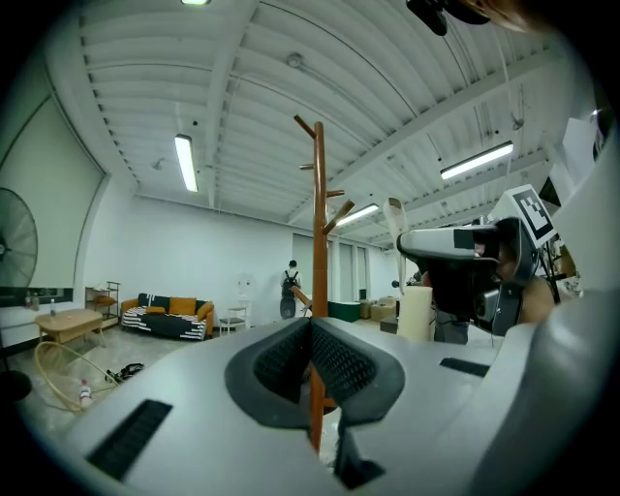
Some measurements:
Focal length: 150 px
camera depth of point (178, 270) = 3.44 m
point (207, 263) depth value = 3.95 m
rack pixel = (319, 224)
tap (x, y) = not in this picture
